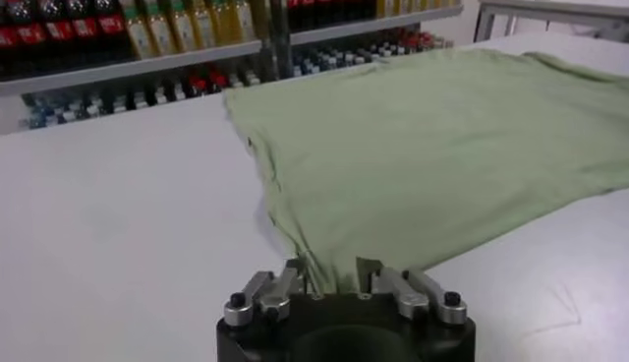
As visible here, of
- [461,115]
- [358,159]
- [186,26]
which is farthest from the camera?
[186,26]

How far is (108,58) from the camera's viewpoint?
1.07 metres

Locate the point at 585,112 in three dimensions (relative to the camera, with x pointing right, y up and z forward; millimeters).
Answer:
(366, 99, 434)

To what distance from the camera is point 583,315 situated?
21.4cm

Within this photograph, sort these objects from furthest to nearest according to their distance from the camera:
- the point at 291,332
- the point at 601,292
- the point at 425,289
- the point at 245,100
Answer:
the point at 245,100, the point at 601,292, the point at 425,289, the point at 291,332

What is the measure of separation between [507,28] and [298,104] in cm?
271.9

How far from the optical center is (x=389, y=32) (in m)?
1.62

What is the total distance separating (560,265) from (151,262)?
32.8cm

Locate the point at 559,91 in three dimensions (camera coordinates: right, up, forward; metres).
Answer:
(0.378, 0.145, 0.495)

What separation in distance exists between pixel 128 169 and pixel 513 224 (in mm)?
420

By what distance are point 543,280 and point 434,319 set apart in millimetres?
129

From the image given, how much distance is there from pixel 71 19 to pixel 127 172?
934 mm

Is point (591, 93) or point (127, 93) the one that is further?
point (127, 93)

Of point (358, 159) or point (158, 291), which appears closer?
point (158, 291)

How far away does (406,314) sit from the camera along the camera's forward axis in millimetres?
163

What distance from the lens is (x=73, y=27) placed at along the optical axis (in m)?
1.00

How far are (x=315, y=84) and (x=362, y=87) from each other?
0.09 metres

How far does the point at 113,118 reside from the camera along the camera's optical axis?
1.701 ft

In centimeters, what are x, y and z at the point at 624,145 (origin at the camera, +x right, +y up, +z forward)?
(35.1, 4.7, 36.5)

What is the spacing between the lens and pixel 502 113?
448 mm

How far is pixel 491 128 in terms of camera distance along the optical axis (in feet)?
1.37

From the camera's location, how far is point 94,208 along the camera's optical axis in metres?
0.34

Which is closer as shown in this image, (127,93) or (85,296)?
(85,296)
